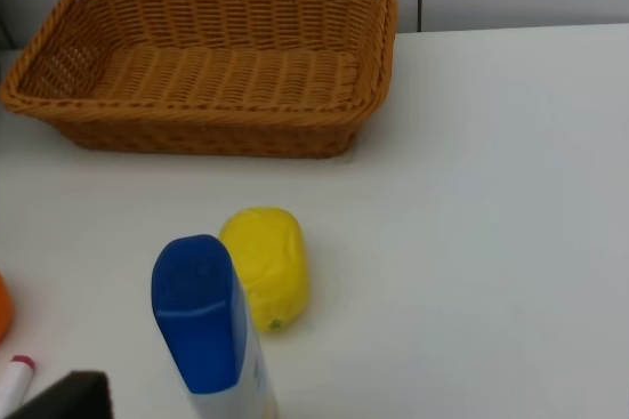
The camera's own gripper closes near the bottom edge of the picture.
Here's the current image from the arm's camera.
Measured along the approach axis, the fingertips are short of the blue-capped bottle at (199, 299) by 4.7 inches.
The remaining forward travel before the fingers are even with the lemon at (263, 239) is 11.5 inches.
The lateral offset of the lemon at (263, 239) from the gripper fingertips is 2.3 inches left.
To center on the blue-capped bottle at (199, 299), the arm must translate left.
